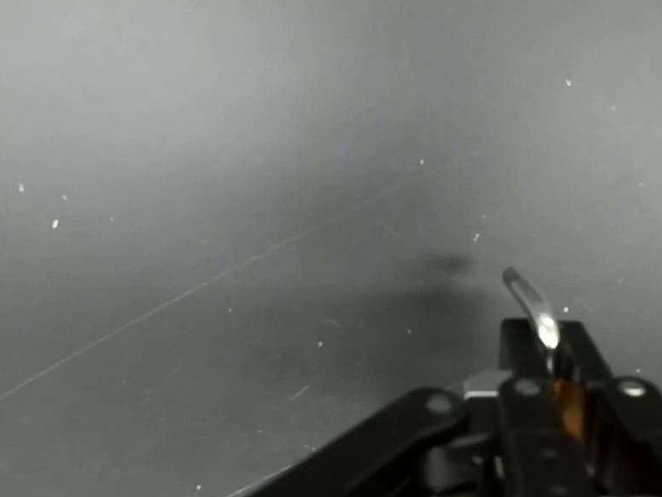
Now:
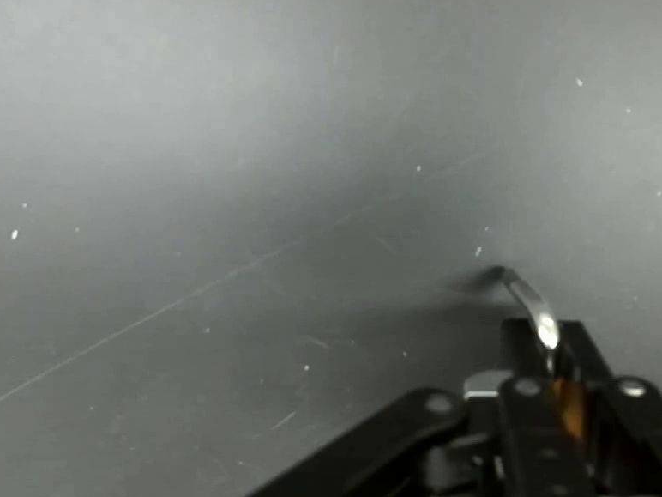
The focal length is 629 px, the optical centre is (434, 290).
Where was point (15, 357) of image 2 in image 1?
[54, 336]
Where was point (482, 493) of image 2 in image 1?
on the gripper
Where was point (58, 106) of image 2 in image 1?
[94, 106]
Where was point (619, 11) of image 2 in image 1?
[604, 17]
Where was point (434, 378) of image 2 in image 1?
[436, 355]
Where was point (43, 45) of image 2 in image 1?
[80, 51]
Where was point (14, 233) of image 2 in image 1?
[54, 223]
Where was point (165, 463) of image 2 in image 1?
[191, 433]
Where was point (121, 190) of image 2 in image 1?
[151, 182]
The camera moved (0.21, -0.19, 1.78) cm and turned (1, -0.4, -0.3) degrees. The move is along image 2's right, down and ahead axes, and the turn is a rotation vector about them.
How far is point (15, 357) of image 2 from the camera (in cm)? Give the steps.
Match in image 1: (54, 336)
Lens distortion: small
Corrected for the turn = (54, 336) rotated by (-1, 0.4, 0.3) degrees = (59, 345)
Parallax in x = 59 − 15 = 44 px
Pixels from centre = 59 − 434 = -375 px
Depth = (focal length × move right − pixels from centre × move ahead) / parallax = (629 × 0.21 − (-375) × 1.78) / 44 = (132.09 − (-667.5)) / 44 = 799.59 / 44 = 18.2 cm
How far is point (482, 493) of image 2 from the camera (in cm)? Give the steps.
Match in image 1: it moves with the camera, so can't triangulate
Depth ≈ 12.5 cm
